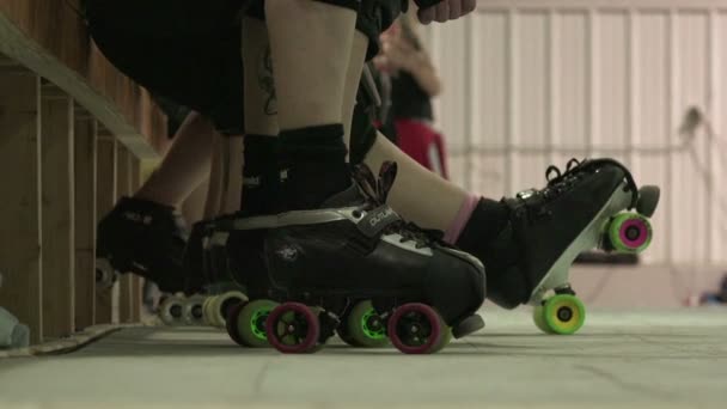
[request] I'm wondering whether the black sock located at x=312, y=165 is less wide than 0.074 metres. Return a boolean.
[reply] False
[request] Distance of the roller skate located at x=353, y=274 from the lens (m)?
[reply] 2.0 metres
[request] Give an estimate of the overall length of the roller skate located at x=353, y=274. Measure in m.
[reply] 0.3 metres
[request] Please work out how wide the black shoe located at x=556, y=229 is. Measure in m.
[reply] 0.1 metres
